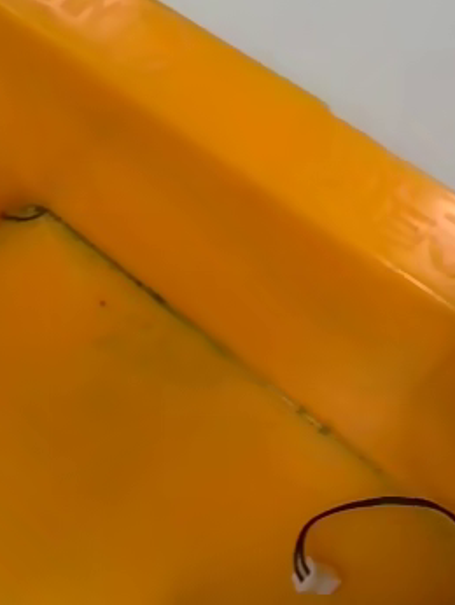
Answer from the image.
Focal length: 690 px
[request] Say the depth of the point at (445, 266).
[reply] 8.8 cm
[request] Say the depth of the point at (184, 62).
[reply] 10.5 cm
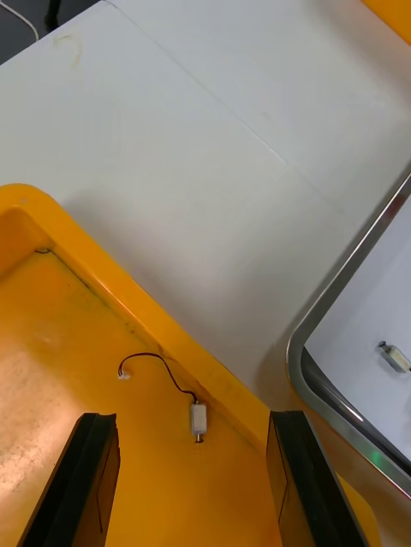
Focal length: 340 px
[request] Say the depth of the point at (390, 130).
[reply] 34.3 cm
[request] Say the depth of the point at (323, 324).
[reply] 27.8 cm
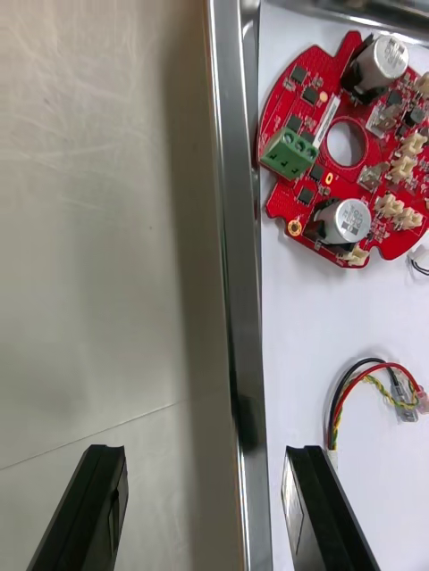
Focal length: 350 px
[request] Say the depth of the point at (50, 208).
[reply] 10.8 cm
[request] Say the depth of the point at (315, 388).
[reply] 15.9 cm
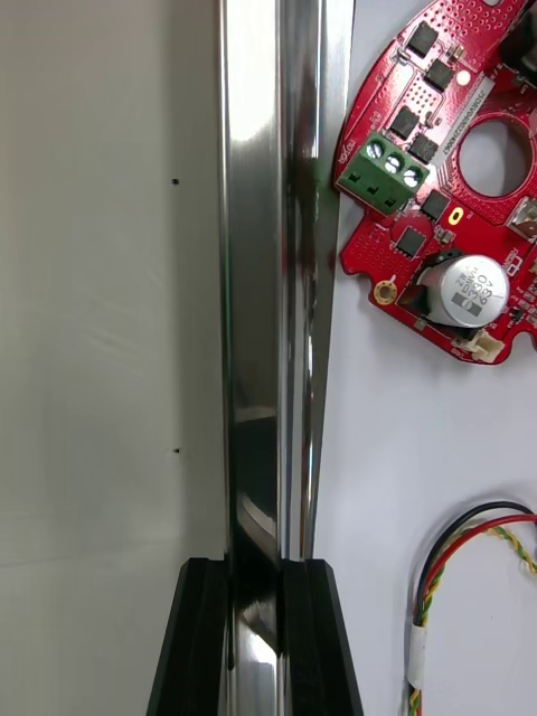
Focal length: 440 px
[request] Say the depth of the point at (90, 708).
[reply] 12.7 cm
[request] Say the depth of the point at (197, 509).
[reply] 12.1 cm
